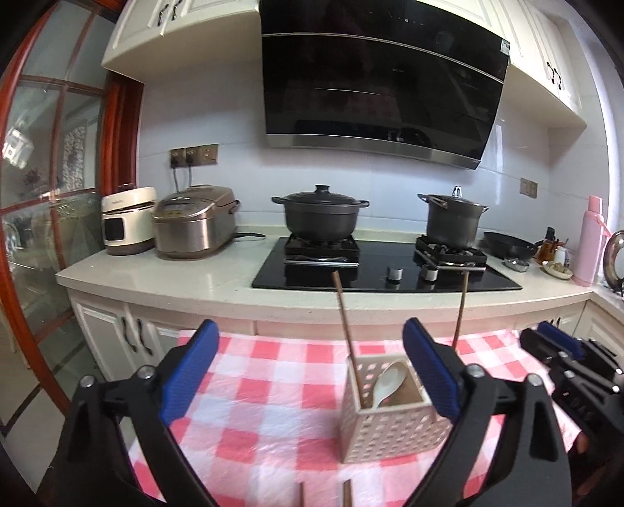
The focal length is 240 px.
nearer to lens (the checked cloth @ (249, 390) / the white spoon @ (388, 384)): the white spoon
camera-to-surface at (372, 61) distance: 58.1 cm
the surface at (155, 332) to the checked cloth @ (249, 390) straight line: 37.5 cm
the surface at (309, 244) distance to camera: 70.4 cm
